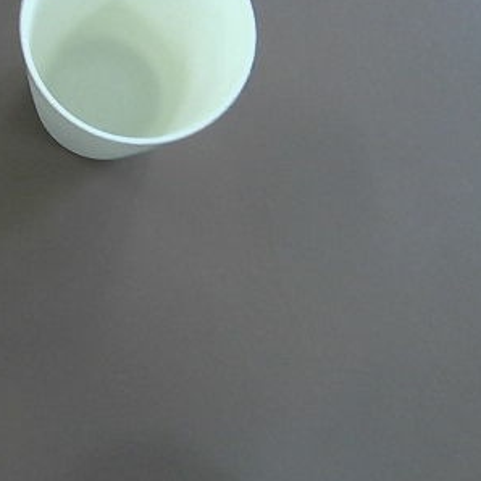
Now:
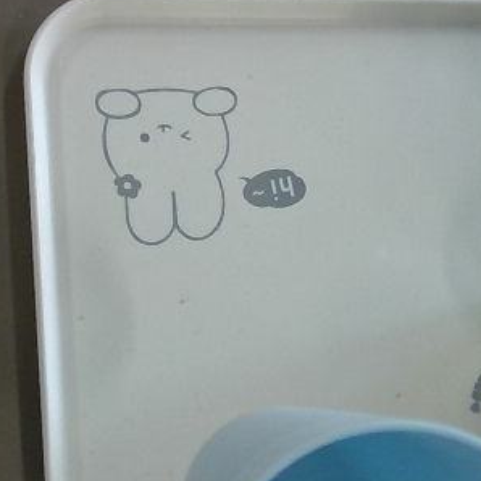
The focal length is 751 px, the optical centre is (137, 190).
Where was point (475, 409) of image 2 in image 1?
out of view
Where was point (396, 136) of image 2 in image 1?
out of view
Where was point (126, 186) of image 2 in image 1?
out of view
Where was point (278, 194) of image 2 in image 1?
out of view
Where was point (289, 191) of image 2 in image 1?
out of view
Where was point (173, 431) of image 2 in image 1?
out of view
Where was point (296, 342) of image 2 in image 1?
out of view
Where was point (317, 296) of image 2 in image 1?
out of view
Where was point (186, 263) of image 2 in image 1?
out of view
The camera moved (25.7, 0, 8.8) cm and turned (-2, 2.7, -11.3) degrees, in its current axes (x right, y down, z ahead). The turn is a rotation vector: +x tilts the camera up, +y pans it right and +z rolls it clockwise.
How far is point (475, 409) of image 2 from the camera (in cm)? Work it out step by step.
In image 1: out of view, so can't triangulate
Depth by eye ~ 33.1 cm
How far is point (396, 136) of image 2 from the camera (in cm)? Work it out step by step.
In image 1: out of view, so can't triangulate
Depth by eye ~ 33.2 cm
